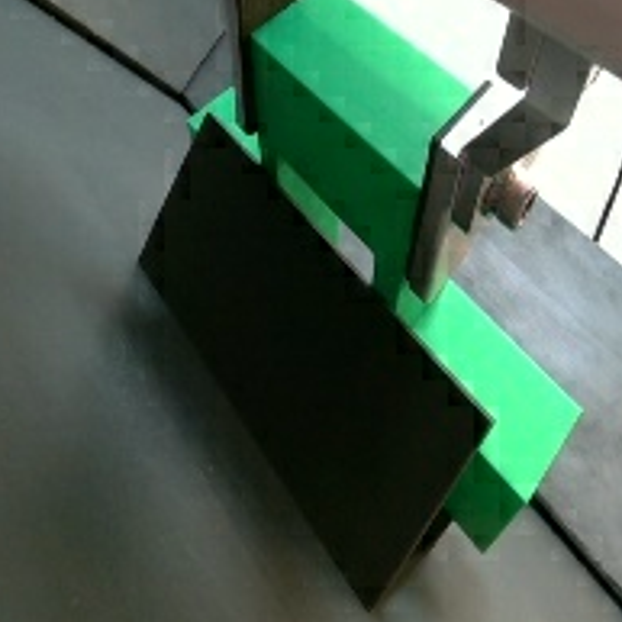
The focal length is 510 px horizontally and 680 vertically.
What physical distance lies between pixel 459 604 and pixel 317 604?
69 mm

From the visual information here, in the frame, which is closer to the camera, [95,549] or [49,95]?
[95,549]

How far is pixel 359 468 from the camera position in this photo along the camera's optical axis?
0.447ft

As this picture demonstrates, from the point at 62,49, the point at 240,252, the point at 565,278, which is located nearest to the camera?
the point at 240,252

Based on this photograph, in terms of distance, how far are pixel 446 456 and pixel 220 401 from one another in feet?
0.222

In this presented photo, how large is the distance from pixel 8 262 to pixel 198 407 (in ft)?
0.188

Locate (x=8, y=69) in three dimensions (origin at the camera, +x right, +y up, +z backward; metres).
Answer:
(-0.143, 0.085, -0.231)

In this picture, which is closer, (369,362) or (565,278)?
(369,362)

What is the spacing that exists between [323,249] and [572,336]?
309mm

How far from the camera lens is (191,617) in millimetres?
93

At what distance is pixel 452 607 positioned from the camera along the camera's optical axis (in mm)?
163

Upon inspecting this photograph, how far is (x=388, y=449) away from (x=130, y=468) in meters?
0.064

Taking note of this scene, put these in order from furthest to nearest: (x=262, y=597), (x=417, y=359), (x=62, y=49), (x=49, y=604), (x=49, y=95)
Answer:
(x=62, y=49), (x=49, y=95), (x=417, y=359), (x=262, y=597), (x=49, y=604)

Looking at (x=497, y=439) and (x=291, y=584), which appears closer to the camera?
(x=291, y=584)

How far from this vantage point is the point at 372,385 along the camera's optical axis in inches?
5.36

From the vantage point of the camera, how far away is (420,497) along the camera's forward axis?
0.420 feet

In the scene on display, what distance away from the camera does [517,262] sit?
0.417 metres

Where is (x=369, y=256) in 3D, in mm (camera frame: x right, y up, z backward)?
(48, 34, -416)

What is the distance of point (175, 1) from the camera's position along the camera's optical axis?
49.0cm

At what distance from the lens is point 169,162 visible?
0.314m

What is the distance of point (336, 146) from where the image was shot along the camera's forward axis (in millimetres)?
130

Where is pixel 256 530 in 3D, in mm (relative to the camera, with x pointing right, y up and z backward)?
(-13, -40, -124)

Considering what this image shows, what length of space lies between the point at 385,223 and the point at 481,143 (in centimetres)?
3.4
